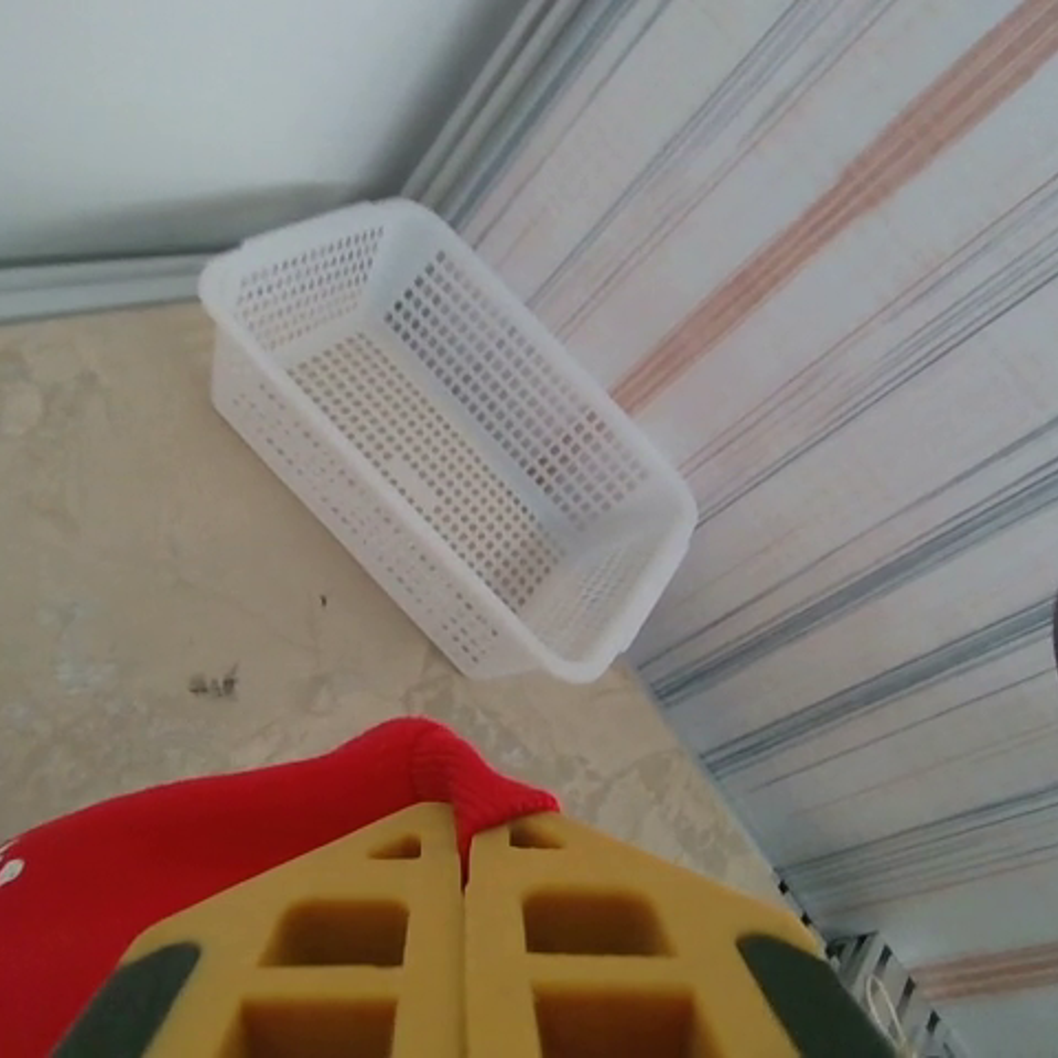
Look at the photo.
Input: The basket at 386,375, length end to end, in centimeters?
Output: about 35.5 cm
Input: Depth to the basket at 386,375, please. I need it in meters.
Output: about 0.716 m
